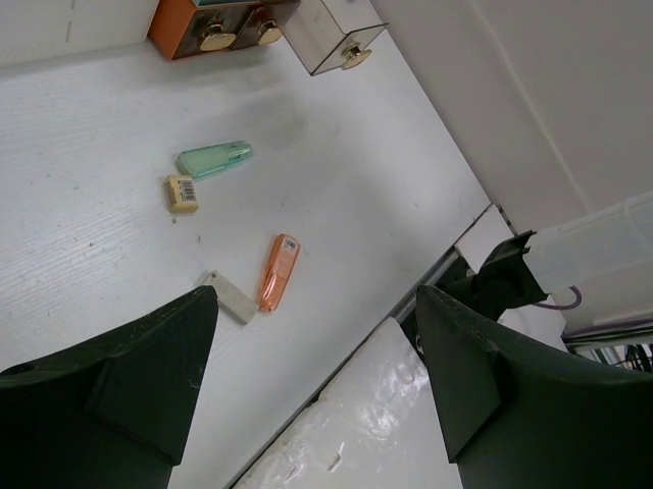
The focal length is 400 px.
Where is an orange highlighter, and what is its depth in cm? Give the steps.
Position in the image: (284, 254)
Edge pixels: (265, 269), (288, 278)
Size in pixels = sqrt((288 - 265)^2 + (278 - 269)^2) = 25 px
Actual size: about 2.4 cm
Distance = focal length * actual size / size in pixels = 400 * 2.4 / 25 = 38.4 cm
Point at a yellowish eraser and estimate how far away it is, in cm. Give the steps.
Position in the image: (180, 187)
Edge pixels: (178, 175), (185, 212)
Size in pixels = sqrt((185 - 178)^2 + (212 - 175)^2) = 38 px
Actual size: about 3.5 cm
Distance = focal length * actual size / size in pixels = 400 * 3.5 / 38 = 36.8 cm
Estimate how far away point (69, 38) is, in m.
0.33
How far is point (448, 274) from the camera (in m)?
0.58
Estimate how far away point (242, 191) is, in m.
0.41
